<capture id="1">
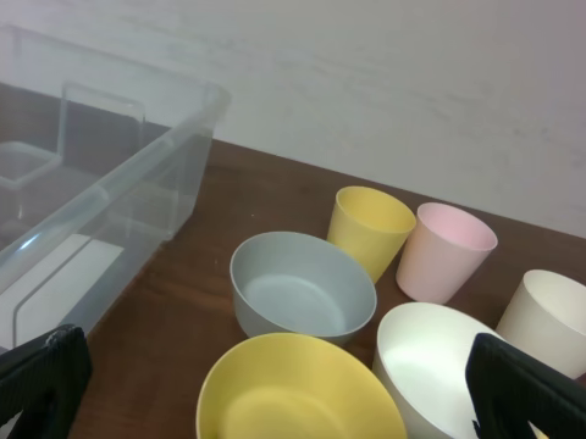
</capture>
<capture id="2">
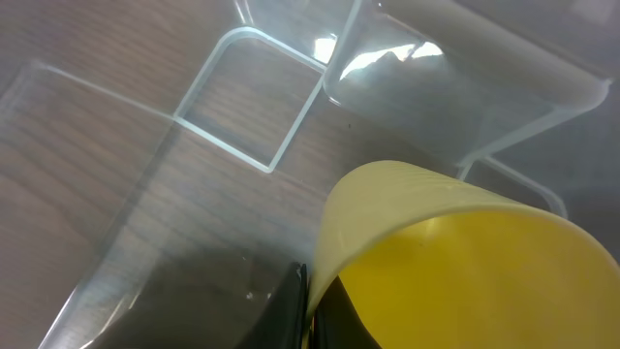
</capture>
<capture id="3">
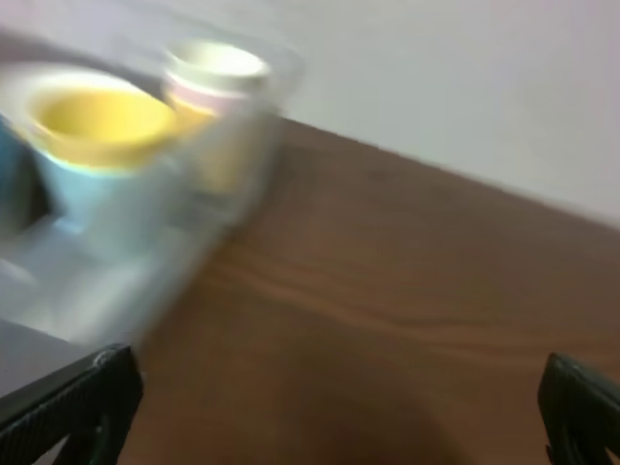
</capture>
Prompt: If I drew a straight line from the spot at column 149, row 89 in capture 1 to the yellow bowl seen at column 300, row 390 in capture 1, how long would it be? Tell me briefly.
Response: Roughly 30.7 cm in a straight line.

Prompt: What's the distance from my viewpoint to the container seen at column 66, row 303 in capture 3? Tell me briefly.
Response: 27.1 cm.

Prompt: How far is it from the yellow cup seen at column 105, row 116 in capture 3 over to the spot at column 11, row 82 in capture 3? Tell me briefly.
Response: roughly 13.1 cm

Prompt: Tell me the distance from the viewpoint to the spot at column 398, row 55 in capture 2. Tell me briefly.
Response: Looks like 14.2 cm.

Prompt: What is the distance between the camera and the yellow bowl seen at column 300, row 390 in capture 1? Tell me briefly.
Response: Maybe 27.2 cm.

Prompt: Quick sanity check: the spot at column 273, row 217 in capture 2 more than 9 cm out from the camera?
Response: Yes

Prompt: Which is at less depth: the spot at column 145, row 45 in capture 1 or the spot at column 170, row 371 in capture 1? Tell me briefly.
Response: Closer: the spot at column 170, row 371 in capture 1

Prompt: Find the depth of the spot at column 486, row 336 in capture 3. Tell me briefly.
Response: Looks like 34.2 cm.

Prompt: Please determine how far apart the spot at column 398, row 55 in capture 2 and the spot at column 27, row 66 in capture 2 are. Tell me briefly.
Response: Roughly 23.1 cm in a straight line.

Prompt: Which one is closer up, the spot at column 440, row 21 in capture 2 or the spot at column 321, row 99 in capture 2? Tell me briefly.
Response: Should be the spot at column 440, row 21 in capture 2.

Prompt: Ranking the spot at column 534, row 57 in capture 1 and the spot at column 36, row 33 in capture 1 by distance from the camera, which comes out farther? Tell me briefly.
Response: Looks like the spot at column 534, row 57 in capture 1.

